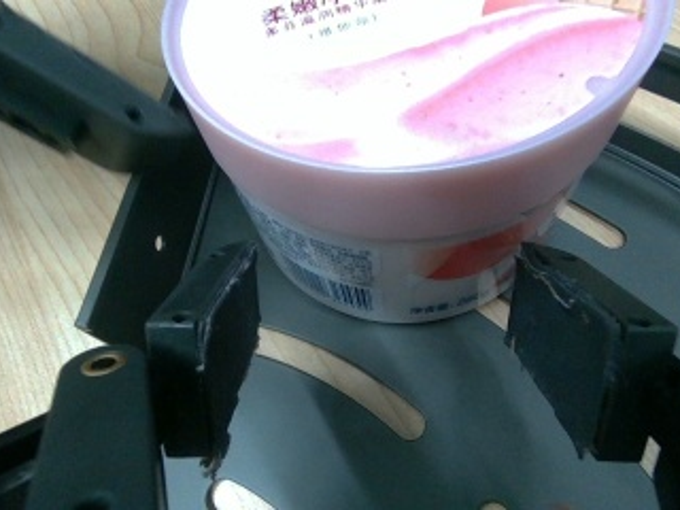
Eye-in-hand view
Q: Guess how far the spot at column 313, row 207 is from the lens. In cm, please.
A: 8.3 cm.
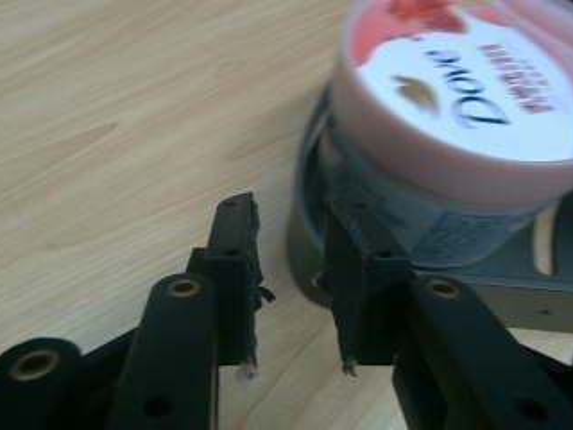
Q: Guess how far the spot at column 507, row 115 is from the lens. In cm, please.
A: 11.8 cm.
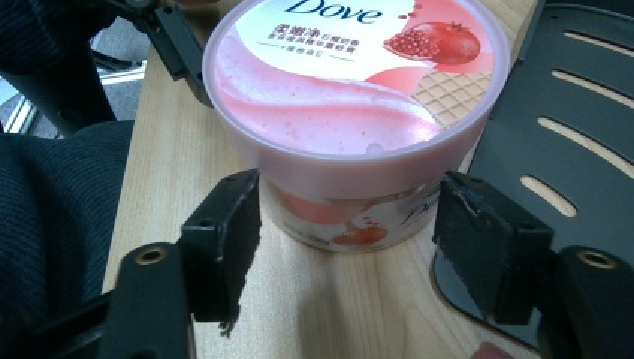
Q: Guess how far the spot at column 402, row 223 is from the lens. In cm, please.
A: 10.4 cm.
